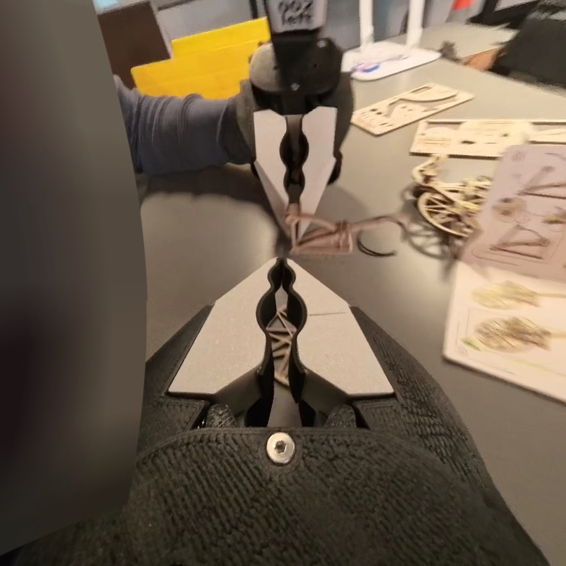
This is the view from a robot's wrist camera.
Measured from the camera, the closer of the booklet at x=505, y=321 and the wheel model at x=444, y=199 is the booklet.
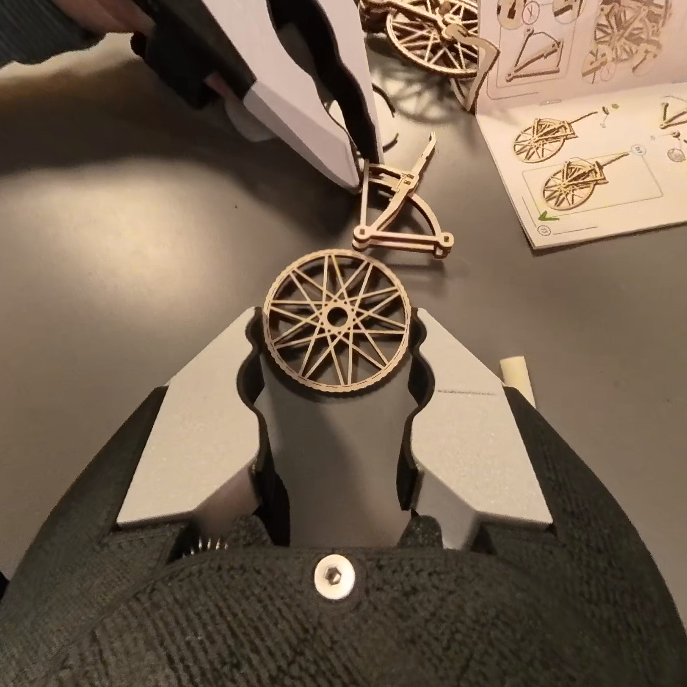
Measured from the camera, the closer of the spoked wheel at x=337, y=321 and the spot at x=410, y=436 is the spot at x=410, y=436.
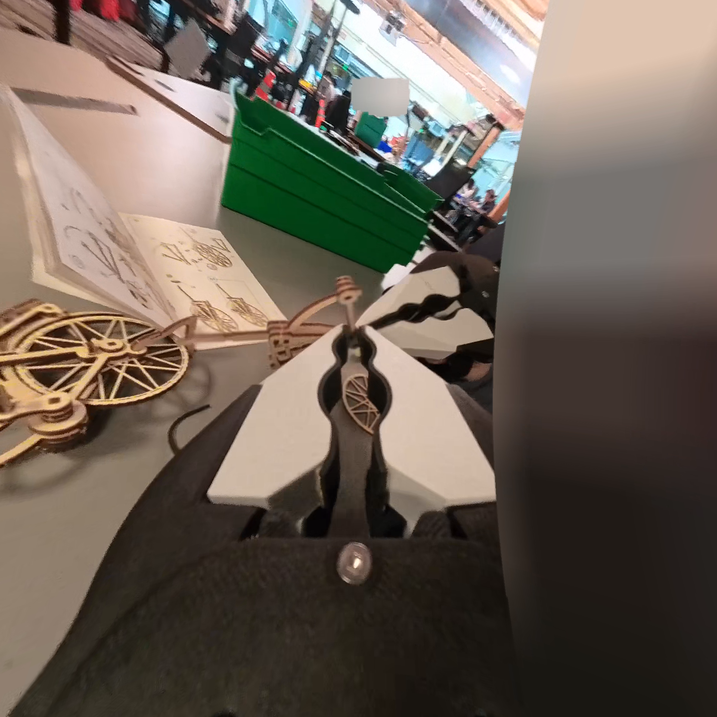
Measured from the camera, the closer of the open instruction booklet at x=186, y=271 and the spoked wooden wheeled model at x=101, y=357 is the spoked wooden wheeled model.
